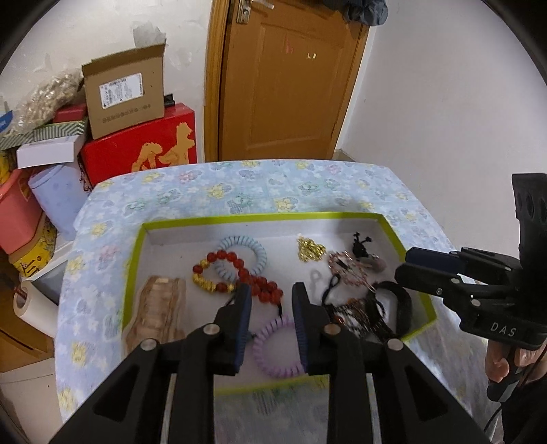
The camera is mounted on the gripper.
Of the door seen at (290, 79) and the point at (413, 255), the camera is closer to the point at (413, 255).
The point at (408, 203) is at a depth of 337mm.
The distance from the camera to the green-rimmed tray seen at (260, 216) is 211mm.
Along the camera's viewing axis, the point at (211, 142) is 854mm out.
